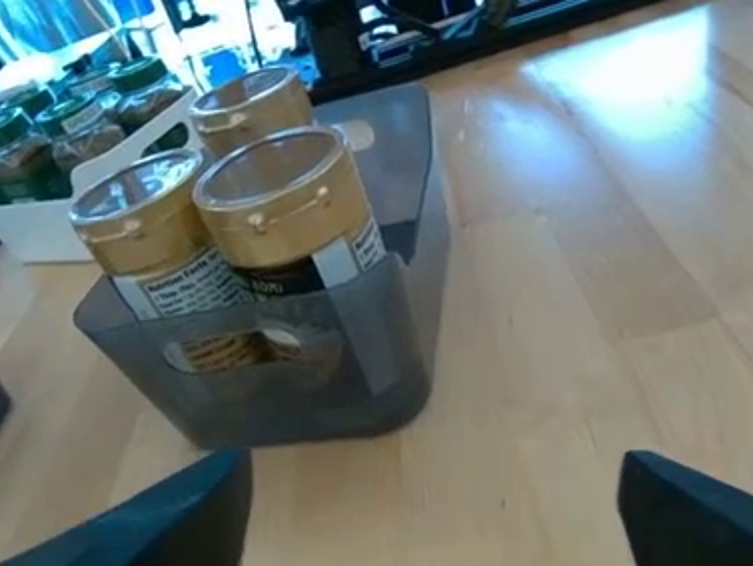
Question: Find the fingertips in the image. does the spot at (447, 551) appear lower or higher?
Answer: lower

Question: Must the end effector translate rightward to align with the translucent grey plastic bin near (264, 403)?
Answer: no

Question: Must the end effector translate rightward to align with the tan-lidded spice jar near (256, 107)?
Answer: no

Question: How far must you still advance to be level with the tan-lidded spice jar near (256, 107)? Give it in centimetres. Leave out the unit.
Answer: 22.2

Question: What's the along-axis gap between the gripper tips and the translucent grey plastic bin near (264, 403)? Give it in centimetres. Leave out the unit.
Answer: 14.9

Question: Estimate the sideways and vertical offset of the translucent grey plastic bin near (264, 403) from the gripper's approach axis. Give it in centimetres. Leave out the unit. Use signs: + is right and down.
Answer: [-5.8, 4.9]

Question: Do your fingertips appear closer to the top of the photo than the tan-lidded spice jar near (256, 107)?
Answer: no

